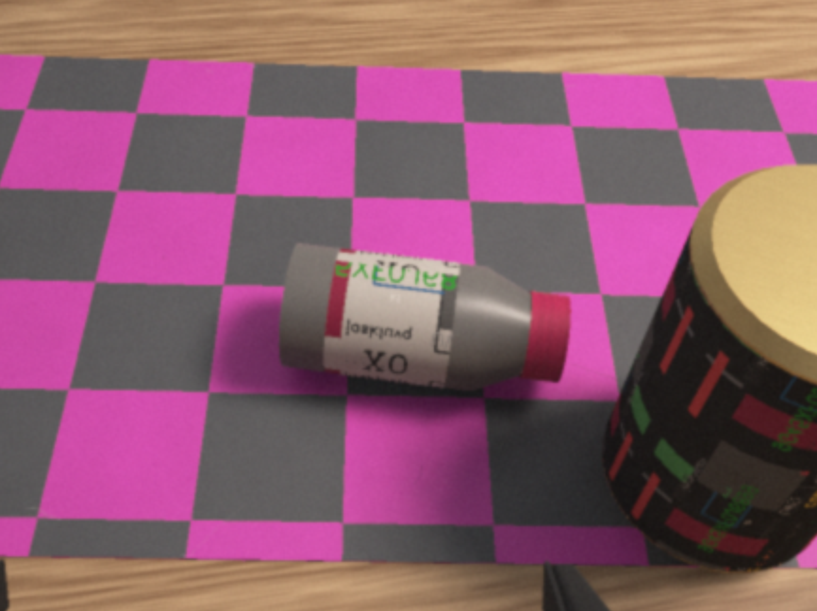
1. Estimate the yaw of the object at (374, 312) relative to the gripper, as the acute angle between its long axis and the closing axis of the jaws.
7°
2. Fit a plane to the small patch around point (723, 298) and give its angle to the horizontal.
45°
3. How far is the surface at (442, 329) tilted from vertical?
49°
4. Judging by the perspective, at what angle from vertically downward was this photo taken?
38°
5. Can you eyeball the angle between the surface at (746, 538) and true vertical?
0°
